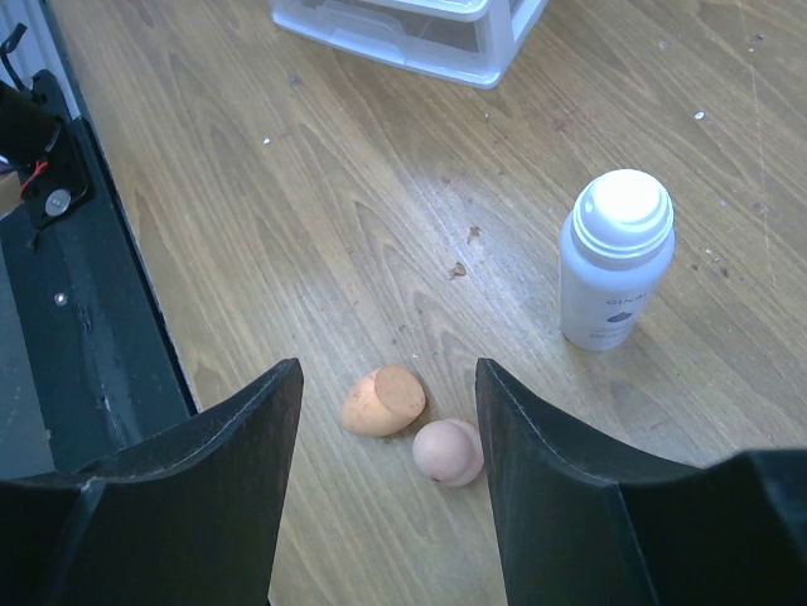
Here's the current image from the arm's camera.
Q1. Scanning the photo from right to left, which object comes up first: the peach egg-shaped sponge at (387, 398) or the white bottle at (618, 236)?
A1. the white bottle

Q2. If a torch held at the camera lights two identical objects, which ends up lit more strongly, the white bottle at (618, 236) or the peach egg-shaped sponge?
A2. the white bottle

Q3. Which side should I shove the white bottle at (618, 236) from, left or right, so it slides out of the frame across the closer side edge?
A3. left

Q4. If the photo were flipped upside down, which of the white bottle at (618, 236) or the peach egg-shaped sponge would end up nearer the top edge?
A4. the peach egg-shaped sponge

